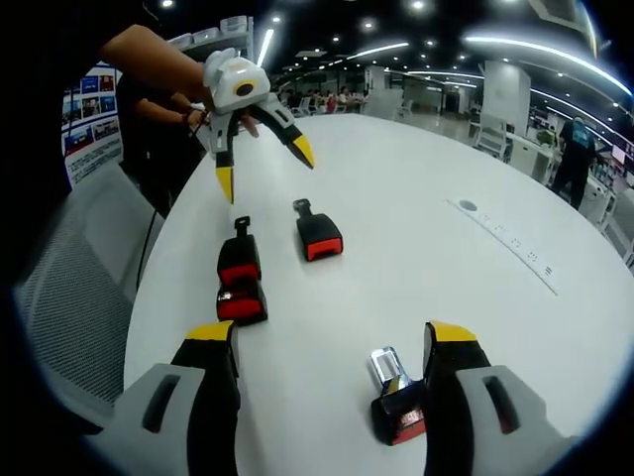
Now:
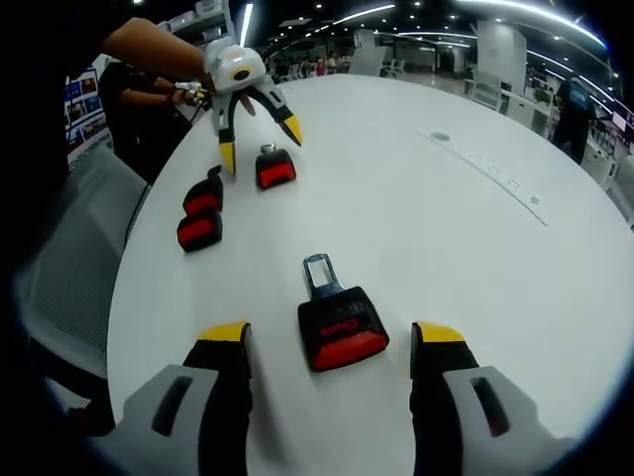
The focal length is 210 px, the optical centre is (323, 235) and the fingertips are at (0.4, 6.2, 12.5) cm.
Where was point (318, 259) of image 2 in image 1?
[383, 352]
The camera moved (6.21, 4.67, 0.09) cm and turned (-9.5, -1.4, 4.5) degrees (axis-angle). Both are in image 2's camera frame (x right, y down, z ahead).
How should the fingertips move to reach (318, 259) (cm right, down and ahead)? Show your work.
Match in image 1: (383, 352)
Lens distortion: too large to triangulate
Depth by eye ≈ 17.6 cm
Right of the camera = (x - centre x) * depth / focal length = (318 - 323) * 17.6 / 210 = -0.4 cm
Down from the camera = (y - centre y) * depth / focal length = (259 - 235) * 17.6 / 210 = 2.0 cm
From the fingertips = (right, down, depth) - fingertips = (-0.4, 2.0, 17.6) - (0.4, 6.2, 12.5) = (-0.8, -4.2, 5.1) cm
Between the fingers? no
